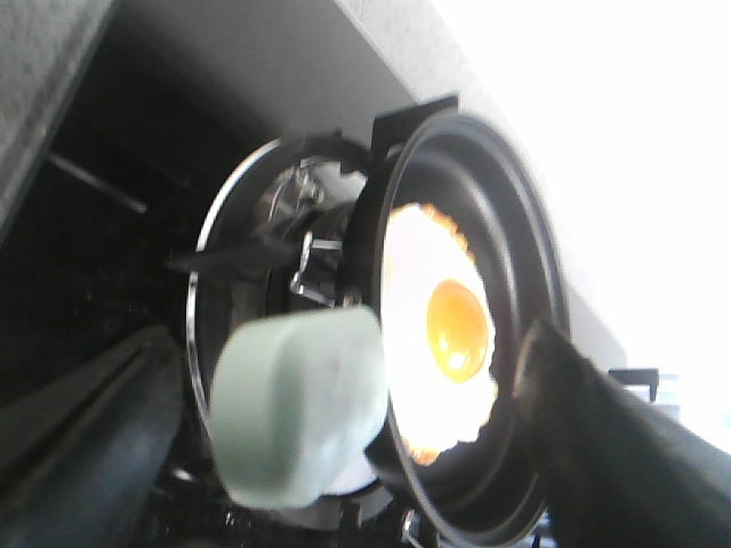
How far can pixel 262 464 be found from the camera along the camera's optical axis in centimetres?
8.9

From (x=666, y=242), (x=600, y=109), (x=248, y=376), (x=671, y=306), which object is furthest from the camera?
(x=671, y=306)

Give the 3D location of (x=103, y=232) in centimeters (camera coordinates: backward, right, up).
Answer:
(-19.1, -8.9, 0.6)

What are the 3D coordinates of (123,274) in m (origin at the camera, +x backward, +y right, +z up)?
(-0.195, -0.084, -0.009)

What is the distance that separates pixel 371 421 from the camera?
0.130m

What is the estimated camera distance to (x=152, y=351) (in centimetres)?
9.2

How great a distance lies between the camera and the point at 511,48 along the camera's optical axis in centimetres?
45.0

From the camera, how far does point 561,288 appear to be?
29.4 cm

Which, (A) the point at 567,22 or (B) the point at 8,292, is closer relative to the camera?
(B) the point at 8,292

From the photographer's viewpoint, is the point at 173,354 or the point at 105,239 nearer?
the point at 173,354

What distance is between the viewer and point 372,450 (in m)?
0.170

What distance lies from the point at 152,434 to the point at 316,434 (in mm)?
27

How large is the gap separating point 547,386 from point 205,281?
14.0cm

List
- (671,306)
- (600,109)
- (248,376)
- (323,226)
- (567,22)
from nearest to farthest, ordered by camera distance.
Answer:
1. (248,376)
2. (323,226)
3. (567,22)
4. (600,109)
5. (671,306)

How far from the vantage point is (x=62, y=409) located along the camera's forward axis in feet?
0.243

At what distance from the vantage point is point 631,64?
1.455ft

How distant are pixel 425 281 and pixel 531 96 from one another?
338 mm

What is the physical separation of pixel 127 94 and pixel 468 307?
0.517ft

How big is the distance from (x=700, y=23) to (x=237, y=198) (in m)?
0.365

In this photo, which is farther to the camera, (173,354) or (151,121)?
(151,121)

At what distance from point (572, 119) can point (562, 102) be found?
26 mm

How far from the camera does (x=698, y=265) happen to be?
71.7 centimetres

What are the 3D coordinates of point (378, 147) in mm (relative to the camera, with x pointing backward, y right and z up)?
(-285, 6, 51)
